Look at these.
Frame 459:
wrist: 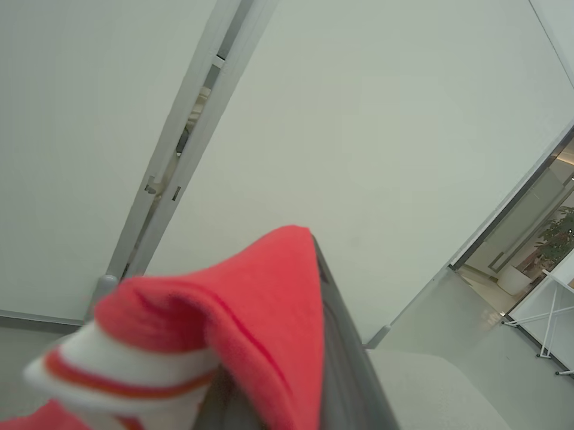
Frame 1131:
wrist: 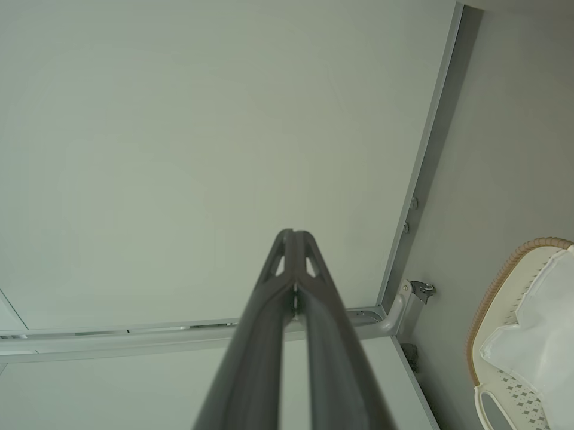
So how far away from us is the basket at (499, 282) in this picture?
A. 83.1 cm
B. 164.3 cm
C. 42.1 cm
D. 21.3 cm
C
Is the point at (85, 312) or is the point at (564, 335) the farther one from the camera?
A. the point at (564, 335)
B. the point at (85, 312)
B
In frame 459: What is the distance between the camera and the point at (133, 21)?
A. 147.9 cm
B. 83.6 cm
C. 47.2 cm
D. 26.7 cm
C
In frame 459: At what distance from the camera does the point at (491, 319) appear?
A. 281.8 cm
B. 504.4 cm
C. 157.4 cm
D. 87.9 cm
A
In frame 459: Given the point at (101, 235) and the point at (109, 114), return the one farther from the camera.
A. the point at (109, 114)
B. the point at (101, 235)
B
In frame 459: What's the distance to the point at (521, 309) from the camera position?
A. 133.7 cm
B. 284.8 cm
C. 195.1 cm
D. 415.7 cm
B
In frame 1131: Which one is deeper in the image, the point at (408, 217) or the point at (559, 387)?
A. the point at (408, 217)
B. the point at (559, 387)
A
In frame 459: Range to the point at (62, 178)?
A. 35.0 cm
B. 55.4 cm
B
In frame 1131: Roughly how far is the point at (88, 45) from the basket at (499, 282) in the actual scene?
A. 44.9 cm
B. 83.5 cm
B
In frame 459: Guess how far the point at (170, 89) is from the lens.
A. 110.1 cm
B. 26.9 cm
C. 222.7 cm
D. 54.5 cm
D
